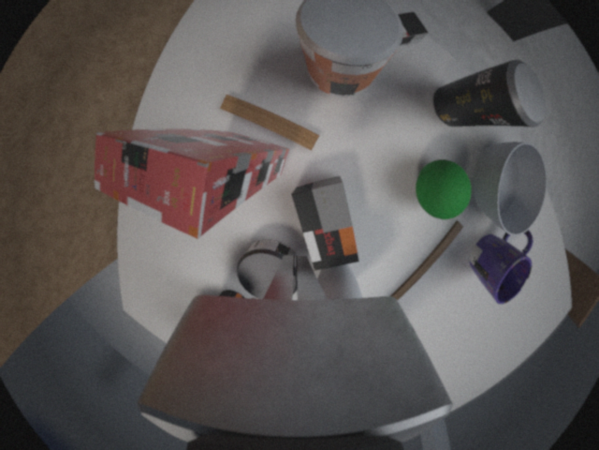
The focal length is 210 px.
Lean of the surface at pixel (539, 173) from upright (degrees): 2
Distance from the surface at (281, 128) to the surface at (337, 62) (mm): 119
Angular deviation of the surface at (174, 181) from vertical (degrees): 90
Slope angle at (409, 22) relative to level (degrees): 0
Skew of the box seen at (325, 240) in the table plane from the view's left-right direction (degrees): 74
